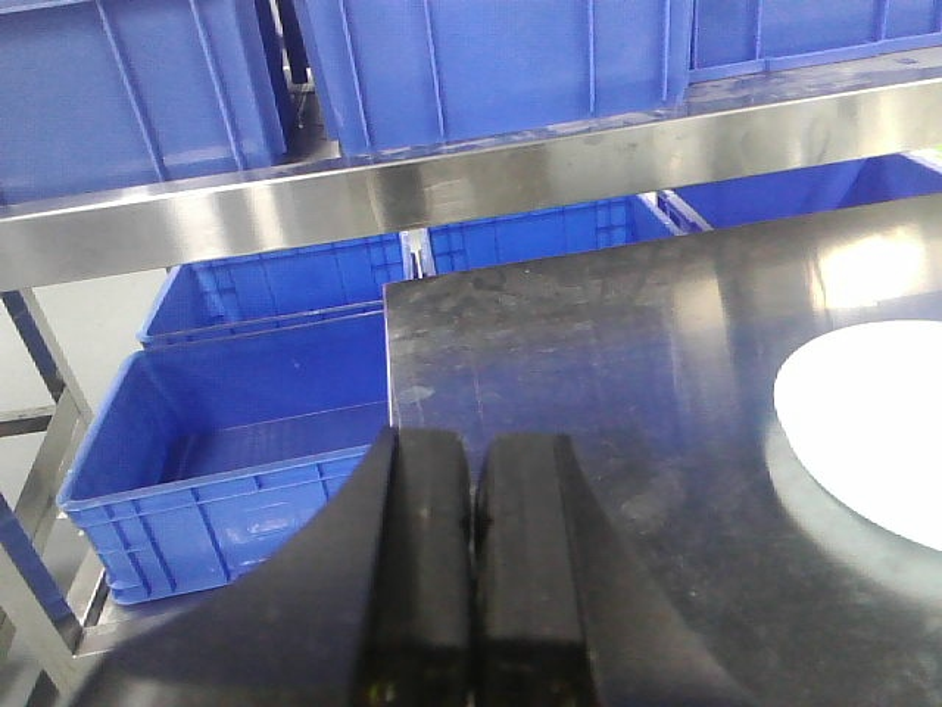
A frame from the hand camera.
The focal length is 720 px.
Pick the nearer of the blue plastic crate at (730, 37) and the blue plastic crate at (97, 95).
the blue plastic crate at (97, 95)
